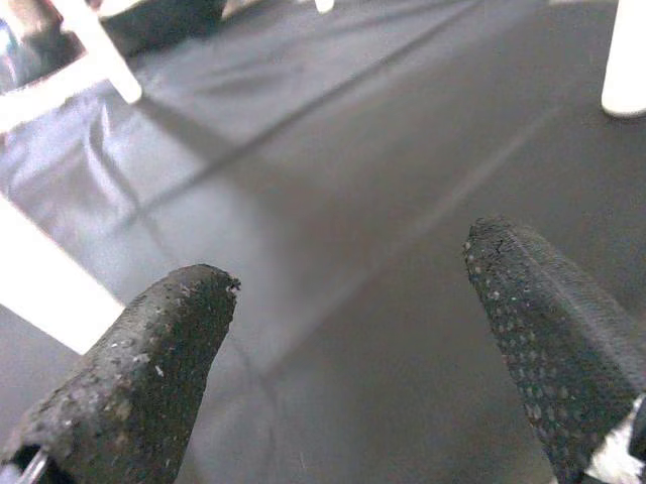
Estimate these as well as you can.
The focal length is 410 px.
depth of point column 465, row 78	0.378 meters
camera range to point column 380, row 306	0.221 meters
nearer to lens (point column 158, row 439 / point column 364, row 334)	Point column 158, row 439
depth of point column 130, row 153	0.475 meters
